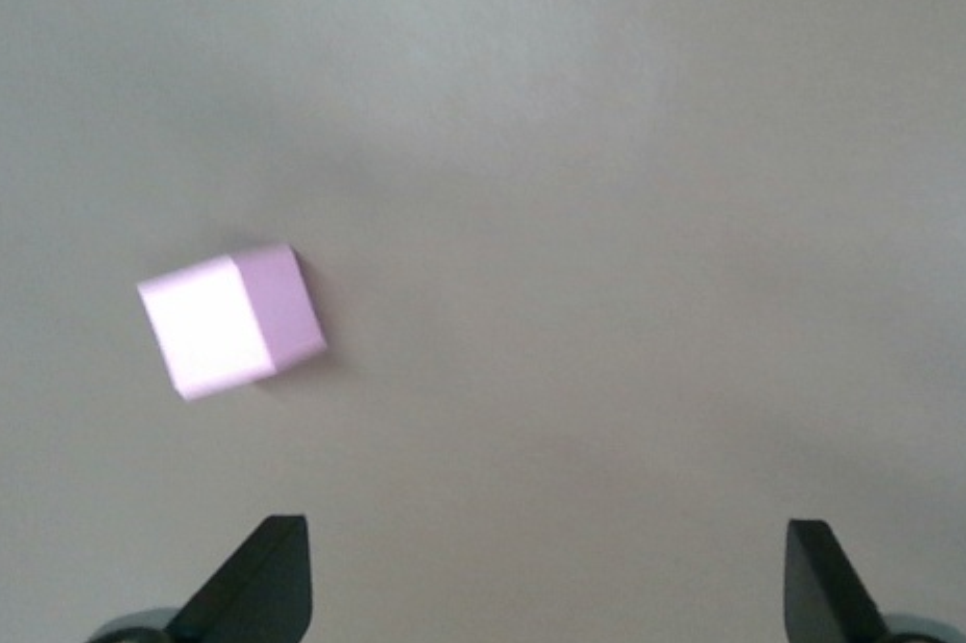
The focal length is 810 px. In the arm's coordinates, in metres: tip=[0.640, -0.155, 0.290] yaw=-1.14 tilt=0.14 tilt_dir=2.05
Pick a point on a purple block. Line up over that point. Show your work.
Purple block: at (232, 315)
Going straight down, the gripper lands at: (650, 321)
Gap right in the picture ≈ -0.219 m
Gap up in the picture ≈ 0.012 m
Picture right, in the arm's axes = (cos(yaw), sin(yaw)) = (cos(-1.14), sin(-1.14)) = (0.418, -0.909)
Picture up, in the arm's axes = (-sin(yaw), cos(yaw)) = (0.909, 0.418)
Move = gap right × picture right + gap up × picture up = -0.219 × (0.418, -0.909) + 0.012 × (0.909, 0.418) = (-0.081, 0.204) m
Goal = tip + move = (0.640, -0.155) + (-0.081, 0.204) = (0.559, 0.049) m
Distance to move = √((-0.081)² + 0.204²) = 0.219 m
Lined up before moving (within 0.02 m)? 0.219 ≥ 0.02, so no
